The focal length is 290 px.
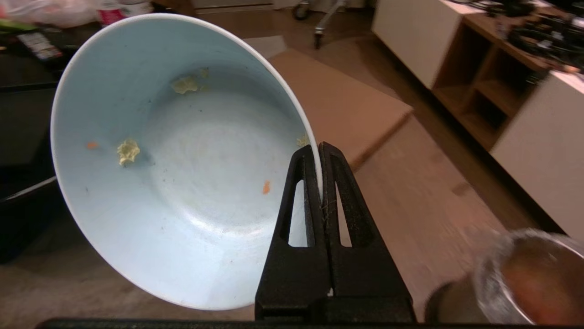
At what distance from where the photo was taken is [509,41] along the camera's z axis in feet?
2.786

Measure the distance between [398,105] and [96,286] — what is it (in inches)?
45.81

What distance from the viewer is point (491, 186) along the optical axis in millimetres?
1016

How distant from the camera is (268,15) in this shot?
1.932m

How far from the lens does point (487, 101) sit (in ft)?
3.540

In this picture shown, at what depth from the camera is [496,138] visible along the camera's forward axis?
940mm

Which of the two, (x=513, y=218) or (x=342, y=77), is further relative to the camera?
(x=342, y=77)

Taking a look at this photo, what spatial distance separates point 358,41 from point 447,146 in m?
0.868

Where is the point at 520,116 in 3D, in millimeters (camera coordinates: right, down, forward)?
(646, -144, 831)

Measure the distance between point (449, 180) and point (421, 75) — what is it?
1.633 feet

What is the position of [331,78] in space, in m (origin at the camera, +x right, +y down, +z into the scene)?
(0.170, -0.388, 1.301)

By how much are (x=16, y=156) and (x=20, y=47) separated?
41.3 centimetres

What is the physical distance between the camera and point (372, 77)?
1462 mm

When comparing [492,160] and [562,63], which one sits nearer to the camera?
[562,63]

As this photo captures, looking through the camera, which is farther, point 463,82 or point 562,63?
point 463,82

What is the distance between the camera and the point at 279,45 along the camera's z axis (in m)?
1.673

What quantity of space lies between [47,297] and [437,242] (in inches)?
41.55

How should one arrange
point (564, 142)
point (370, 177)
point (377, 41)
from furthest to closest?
point (377, 41), point (370, 177), point (564, 142)

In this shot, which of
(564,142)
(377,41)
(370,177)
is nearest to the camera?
(564,142)

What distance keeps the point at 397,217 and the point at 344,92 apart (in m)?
0.574

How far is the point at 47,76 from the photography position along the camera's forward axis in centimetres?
63.1

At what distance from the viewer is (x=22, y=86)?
0.569m

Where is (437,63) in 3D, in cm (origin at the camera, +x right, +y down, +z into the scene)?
(56.8, -40.8, 115.4)
